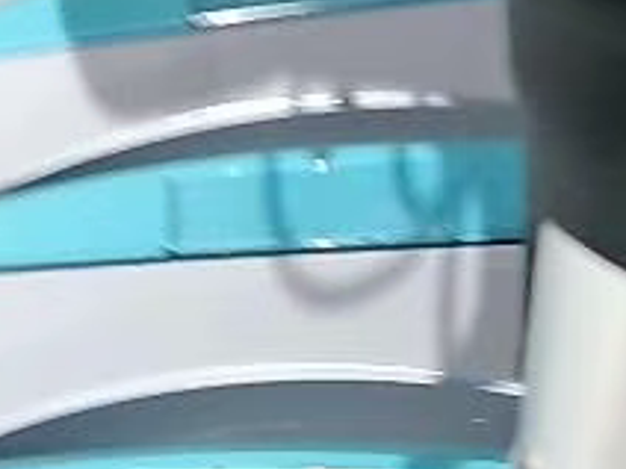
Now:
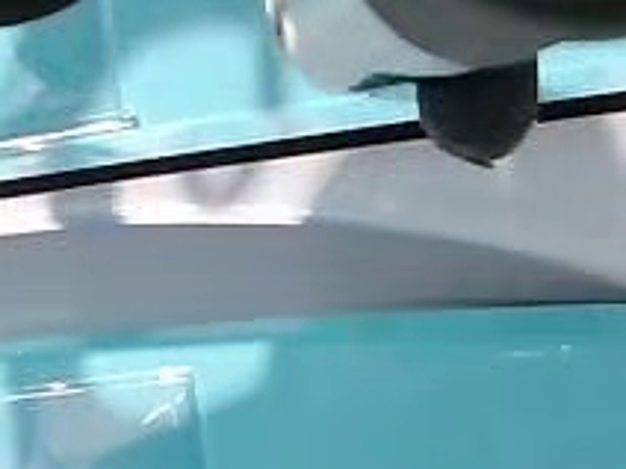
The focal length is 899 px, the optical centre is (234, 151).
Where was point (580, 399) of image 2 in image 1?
out of view
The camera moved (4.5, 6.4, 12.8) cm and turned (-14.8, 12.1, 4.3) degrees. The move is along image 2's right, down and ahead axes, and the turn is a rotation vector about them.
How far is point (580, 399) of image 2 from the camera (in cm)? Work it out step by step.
Match in image 1: out of view, so can't triangulate
Estimated depth ~ 12.2 cm
